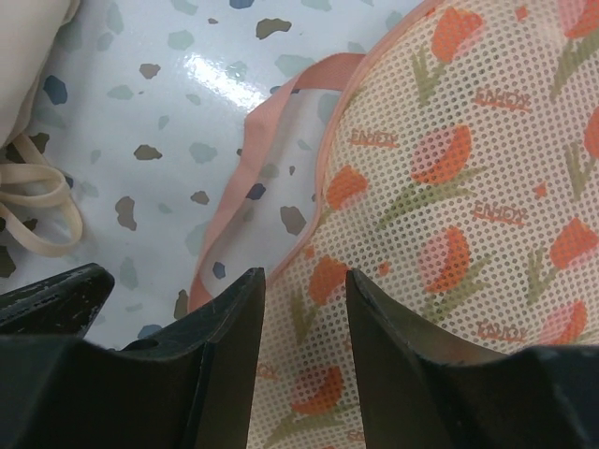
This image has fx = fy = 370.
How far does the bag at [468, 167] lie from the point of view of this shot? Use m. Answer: About 0.157 m
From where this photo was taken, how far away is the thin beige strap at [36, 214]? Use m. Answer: About 0.203 m
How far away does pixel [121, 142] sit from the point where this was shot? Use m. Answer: About 0.201 m
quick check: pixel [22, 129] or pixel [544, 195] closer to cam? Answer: Pixel [544, 195]
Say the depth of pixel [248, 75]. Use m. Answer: About 0.198 m
